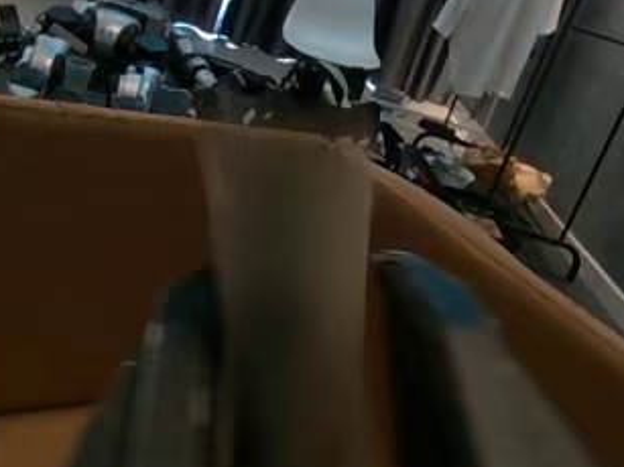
[request] Estimate the distance that separates pixel x=265, y=313 and pixel x=409, y=262. Use m. Number only.
[reply] 0.021
[request] How far away does pixel x=409, y=262 sit from the point where this was shot (m)? Number only.
[reply] 0.100
[request] Estimate the distance between the camera and pixel x=415, y=271. Use m. Number only.
[reply] 0.099
[request] i need the depth for pixel x=246, y=264
Use m. Number only.
[reply] 0.090
[request] Between pixel x=246, y=264 and pixel x=429, y=352, how far is it (m)? Number only.
[reply] 0.022
[request] What distance separates pixel x=265, y=313 from the camera (m)? Number only.
[reply] 0.089
[request] Next, the distance between pixel x=261, y=413 and pixel x=271, y=411. Use m. Number only.
[reply] 0.001
[request] How far does the camera sit from pixel x=429, y=352 (m)? Number only.
[reply] 0.088
